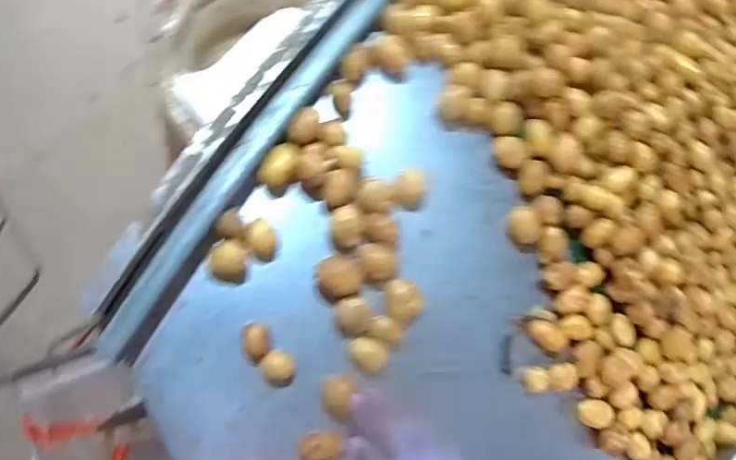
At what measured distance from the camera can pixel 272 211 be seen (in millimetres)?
681

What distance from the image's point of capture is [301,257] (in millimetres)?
675

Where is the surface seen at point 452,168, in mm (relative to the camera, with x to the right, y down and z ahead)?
(113, -82, 758)

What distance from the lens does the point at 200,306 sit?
63.3 cm

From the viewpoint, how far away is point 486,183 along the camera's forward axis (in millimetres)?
763

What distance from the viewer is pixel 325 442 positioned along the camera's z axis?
61.3 centimetres

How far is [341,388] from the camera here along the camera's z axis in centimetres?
62.9

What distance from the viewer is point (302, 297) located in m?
0.661

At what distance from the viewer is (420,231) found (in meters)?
0.717

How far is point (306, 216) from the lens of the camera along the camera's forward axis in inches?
27.20
